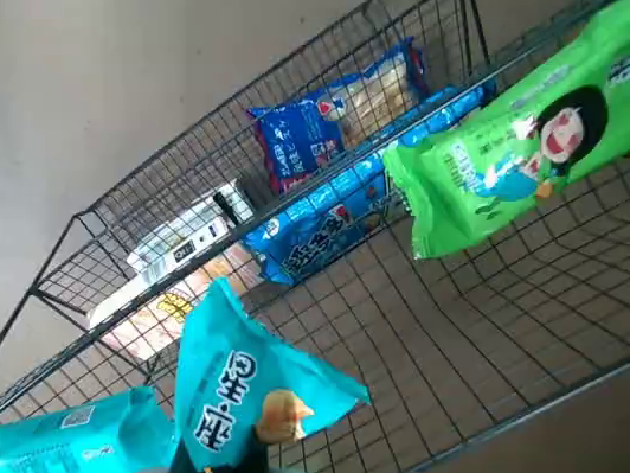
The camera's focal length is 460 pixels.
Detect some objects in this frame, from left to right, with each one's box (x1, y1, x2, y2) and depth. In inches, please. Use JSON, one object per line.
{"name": "blue snack bag", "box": [244, 84, 494, 285], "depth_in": 15.2}
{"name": "blue snack bag", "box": [247, 38, 427, 194], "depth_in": 19.3}

